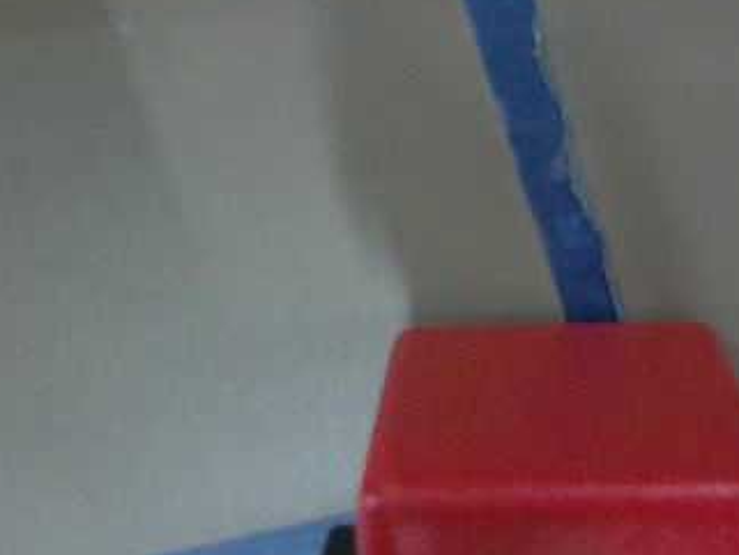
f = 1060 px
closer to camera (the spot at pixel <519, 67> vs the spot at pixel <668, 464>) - the spot at pixel <668, 464>
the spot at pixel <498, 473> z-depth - 12.3 centimetres
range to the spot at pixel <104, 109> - 16.9 centimetres
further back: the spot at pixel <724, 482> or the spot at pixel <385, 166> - the spot at pixel <385, 166>
